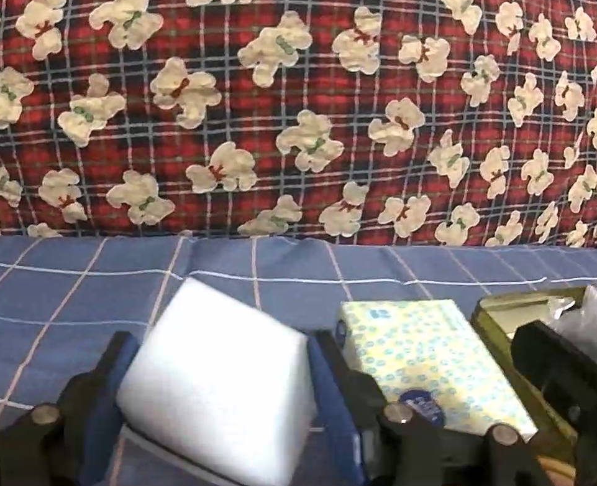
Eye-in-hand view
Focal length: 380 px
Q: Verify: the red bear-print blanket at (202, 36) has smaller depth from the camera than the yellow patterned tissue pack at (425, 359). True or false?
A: false
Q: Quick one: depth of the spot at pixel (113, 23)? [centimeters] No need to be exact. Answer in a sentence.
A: The spot at pixel (113, 23) has a depth from the camera of 30 centimetres.
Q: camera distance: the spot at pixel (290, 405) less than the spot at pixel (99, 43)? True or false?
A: true
